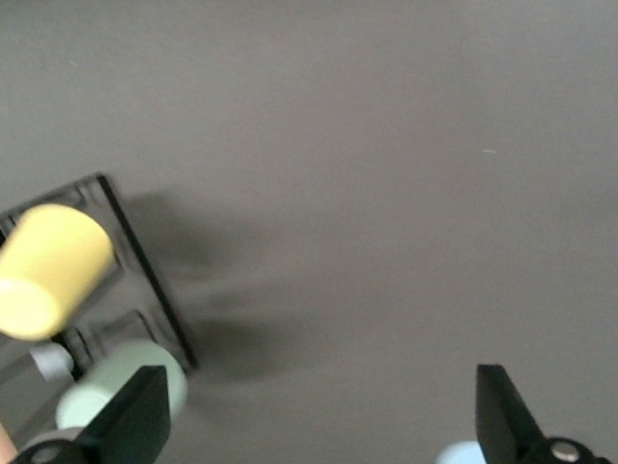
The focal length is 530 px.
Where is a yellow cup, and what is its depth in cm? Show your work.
Position in the image: (54, 257)
Edge pixels: (3, 333), (85, 213)
Size in pixels = √((85 − 3)² + (333 − 213)²) = 145 px
Real size ≈ 11.0 cm
Depth = focal length × real size / size in pixels = 530 × 11.0 / 145 = 40.2 cm
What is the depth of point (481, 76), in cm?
46.5
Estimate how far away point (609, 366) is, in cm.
53.3
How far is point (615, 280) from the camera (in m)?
0.508
